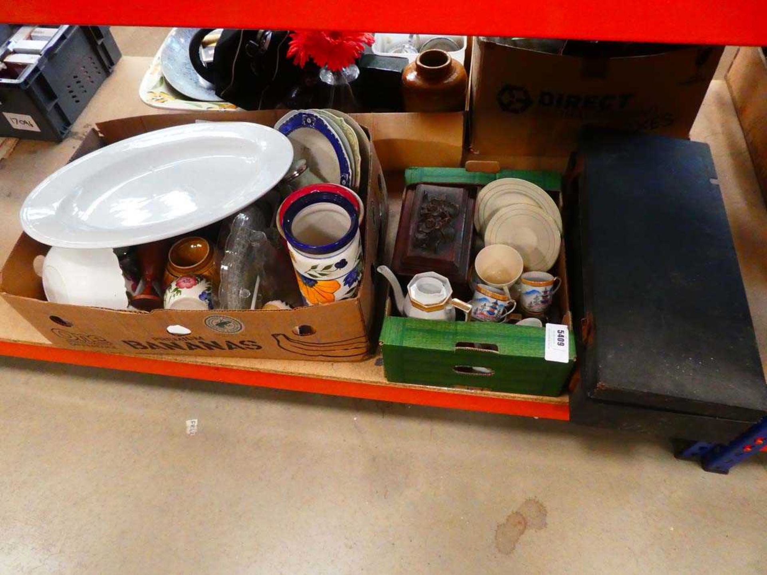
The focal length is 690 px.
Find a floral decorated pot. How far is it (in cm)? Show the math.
Position in the image: (324, 247)
Edges: (316, 193), (332, 301)
Apparent size = √((332 − 316)² + (301 − 193)²) = 109 px
Actual size ≈ 17.1 cm
Depth = focal length × actual size ÷ apparent size = 690 × 17.1 ÷ 109 = 108.2 cm
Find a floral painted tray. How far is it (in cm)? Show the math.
Position in the image: (169, 95)
Edges: (141, 80), (239, 109)
Apparent size = √((239 − 141)² + (109 − 80)²) = 102 px
Actual size ≈ 21.0 cm
Depth = focal length × actual size ÷ apparent size = 690 × 21.0 ÷ 102 = 142.1 cm
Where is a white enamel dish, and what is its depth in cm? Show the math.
Position in the image: (155, 184)
Edges: (22, 223), (291, 147)
Apparent size = √((291 − 22)² + (223 − 147)²) = 280 px
Actual size ≈ 49.2 cm
Depth = focal length × actual size ÷ apparent size = 690 × 49.2 ÷ 280 = 121.2 cm
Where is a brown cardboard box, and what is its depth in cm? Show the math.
Position in the image: (580, 96)
Edges: (471, 107), (709, 82)
Apparent size = √((709 − 471)² + (107 − 82)²) = 239 px
Actual size ≈ 42.2 cm
Depth = focal length × actual size ÷ apparent size = 690 × 42.2 ÷ 239 = 121.8 cm
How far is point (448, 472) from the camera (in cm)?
130.1
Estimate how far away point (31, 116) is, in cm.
158.4
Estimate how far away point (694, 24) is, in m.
0.649
